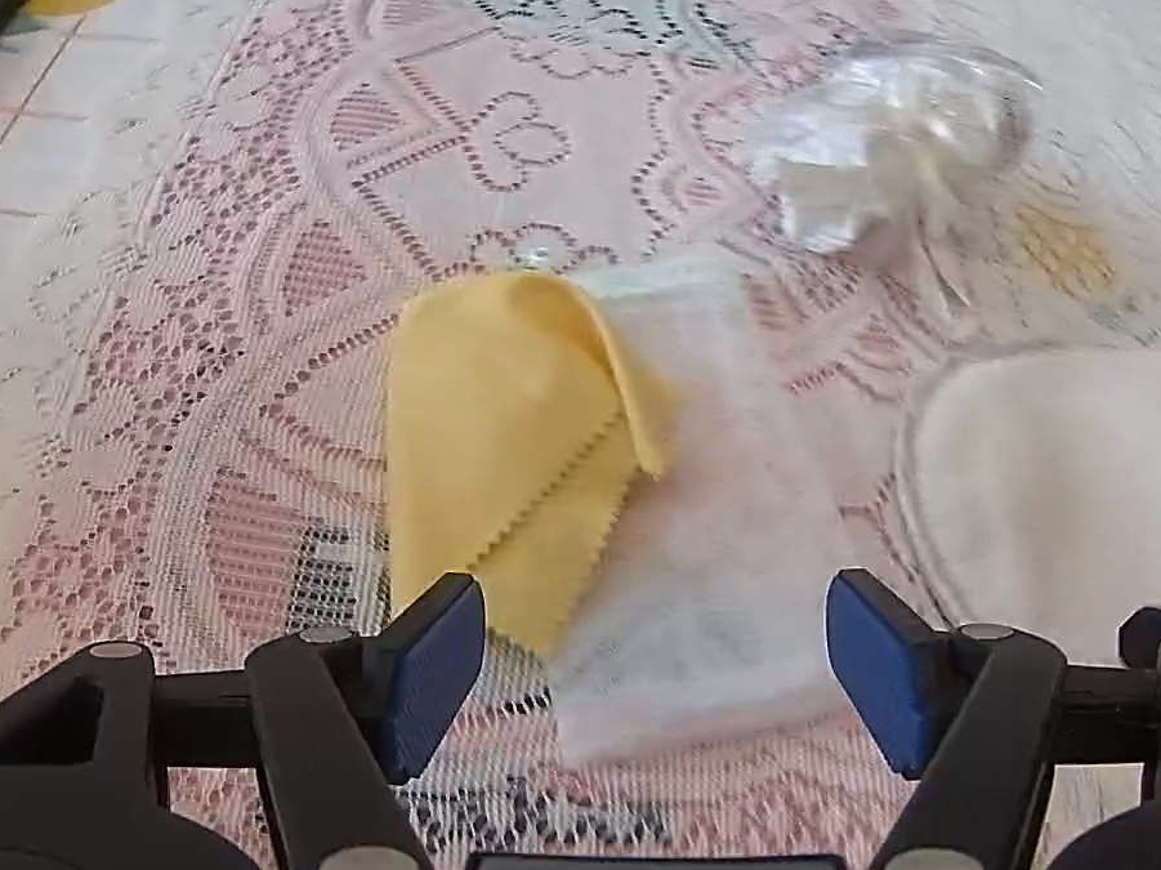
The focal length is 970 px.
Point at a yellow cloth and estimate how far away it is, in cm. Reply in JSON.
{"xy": [525, 424], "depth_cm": 24.7}
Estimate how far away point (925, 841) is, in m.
0.063
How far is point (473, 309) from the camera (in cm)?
26.0
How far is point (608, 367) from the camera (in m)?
0.258
